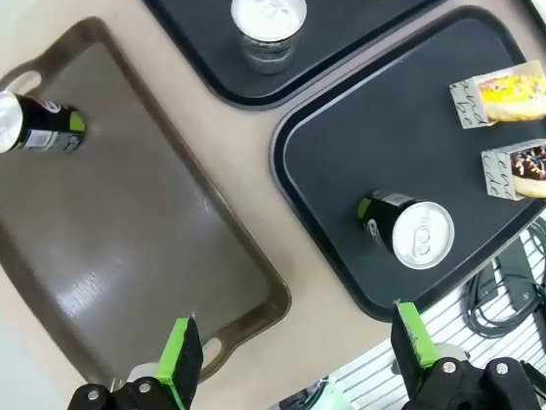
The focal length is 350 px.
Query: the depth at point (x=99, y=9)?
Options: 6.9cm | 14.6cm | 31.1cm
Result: 31.1cm
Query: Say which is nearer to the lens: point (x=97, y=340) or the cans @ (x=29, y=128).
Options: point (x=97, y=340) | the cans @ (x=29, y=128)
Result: the cans @ (x=29, y=128)
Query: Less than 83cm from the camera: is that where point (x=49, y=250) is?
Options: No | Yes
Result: Yes
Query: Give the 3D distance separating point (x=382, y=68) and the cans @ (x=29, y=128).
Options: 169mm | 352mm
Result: 352mm
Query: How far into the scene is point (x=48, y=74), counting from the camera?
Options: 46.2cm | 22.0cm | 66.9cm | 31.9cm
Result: 31.9cm
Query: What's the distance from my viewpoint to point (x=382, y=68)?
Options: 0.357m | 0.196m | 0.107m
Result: 0.357m
